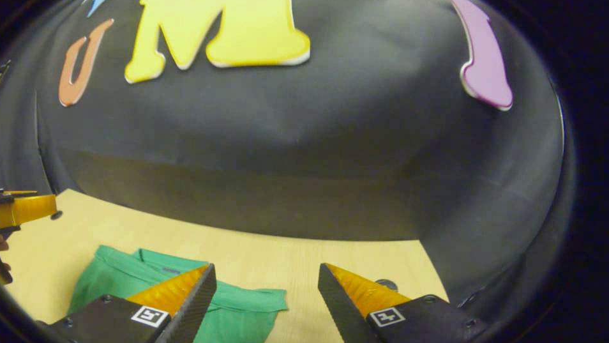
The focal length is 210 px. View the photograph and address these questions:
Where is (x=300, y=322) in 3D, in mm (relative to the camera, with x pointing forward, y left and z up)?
(214, -8, -239)

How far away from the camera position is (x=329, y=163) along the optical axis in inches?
11.41

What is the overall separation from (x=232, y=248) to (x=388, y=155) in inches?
12.68

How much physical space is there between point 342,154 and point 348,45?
174 mm

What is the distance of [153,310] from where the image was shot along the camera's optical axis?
0.163 feet

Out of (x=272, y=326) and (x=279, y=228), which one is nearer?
(x=272, y=326)

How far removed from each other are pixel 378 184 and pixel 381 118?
0.382 ft

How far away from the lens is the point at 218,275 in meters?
0.27

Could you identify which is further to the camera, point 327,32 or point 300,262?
point 300,262

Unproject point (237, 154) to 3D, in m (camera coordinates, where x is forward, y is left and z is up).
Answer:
(0.283, 0.096, 0.028)

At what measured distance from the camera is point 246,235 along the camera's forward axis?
14.92 inches

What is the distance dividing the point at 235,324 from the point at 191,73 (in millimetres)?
416

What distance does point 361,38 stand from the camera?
21.4 cm

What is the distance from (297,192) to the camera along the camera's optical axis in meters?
0.32

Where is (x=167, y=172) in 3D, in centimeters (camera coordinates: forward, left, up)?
(30.2, 23.8, 0.0)

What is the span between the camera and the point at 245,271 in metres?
0.29

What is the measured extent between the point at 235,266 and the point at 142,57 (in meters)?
0.46

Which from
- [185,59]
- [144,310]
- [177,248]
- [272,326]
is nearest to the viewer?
[144,310]

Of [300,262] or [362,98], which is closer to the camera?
[362,98]

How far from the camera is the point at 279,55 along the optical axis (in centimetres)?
23.0

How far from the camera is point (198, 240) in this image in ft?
1.11

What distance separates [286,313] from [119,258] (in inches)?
12.56

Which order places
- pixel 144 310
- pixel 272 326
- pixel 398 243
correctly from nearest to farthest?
pixel 144 310 < pixel 272 326 < pixel 398 243
